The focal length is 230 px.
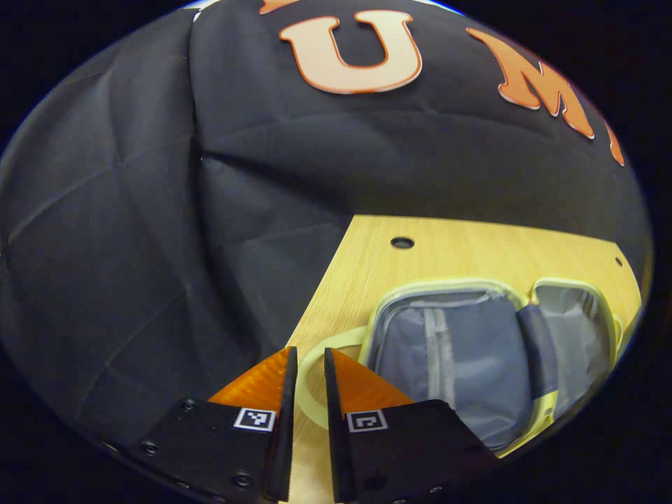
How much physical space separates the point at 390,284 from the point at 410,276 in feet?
0.161

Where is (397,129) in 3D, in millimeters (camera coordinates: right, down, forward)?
(151, -324, 441)

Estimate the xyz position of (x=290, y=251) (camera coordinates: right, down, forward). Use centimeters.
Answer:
(-13.9, -0.1, 67.0)

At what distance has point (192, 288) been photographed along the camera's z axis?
499 millimetres

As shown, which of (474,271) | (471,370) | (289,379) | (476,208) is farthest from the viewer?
(476,208)

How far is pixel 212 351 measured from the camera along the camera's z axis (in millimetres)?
552

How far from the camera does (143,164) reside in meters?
0.317

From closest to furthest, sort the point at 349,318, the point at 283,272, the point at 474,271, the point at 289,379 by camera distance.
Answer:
the point at 289,379
the point at 349,318
the point at 474,271
the point at 283,272

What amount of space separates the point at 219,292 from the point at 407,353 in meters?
0.569

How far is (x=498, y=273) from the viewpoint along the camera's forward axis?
1.263 ft

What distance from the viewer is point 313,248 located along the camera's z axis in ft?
2.225

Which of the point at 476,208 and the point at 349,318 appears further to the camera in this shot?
the point at 476,208

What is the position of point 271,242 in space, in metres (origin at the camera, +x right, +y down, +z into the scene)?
(-0.193, -0.033, 0.651)

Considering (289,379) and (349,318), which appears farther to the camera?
(349,318)

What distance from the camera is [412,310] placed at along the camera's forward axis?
0.971 feet

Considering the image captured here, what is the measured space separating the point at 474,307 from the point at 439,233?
300mm

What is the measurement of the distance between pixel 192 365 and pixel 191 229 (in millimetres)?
444

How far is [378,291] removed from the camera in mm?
382

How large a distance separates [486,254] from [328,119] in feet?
1.707

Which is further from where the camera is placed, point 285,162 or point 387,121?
point 285,162

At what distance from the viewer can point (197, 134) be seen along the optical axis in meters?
0.447

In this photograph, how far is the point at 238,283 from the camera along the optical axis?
661mm

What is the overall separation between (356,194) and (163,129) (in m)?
0.552
